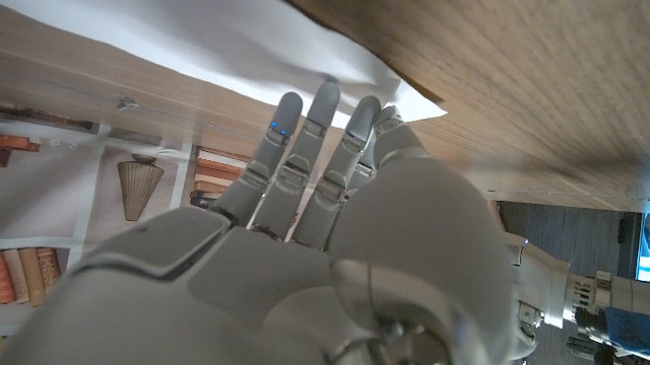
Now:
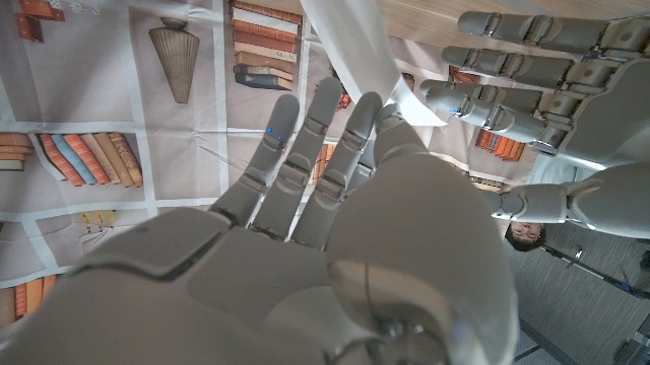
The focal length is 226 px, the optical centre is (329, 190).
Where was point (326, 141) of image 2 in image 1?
hidden
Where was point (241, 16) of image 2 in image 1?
[205, 156]
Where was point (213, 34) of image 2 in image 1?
[178, 168]
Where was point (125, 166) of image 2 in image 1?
[42, 283]
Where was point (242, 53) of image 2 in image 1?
[201, 182]
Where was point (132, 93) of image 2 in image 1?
[81, 211]
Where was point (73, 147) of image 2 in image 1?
out of view
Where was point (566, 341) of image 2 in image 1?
out of view
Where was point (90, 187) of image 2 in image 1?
out of view
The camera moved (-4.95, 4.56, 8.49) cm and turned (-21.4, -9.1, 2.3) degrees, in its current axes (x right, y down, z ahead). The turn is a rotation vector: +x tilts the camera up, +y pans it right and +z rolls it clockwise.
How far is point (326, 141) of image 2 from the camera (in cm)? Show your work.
Match in image 1: hidden, so can't triangulate
Estimated depth ≈ 58.8 cm
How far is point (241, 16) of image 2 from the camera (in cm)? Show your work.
Match in image 1: (205, 156)
Lens distortion: small, but non-square pixels can throw off triangulation
Estimated depth ≈ 44.5 cm
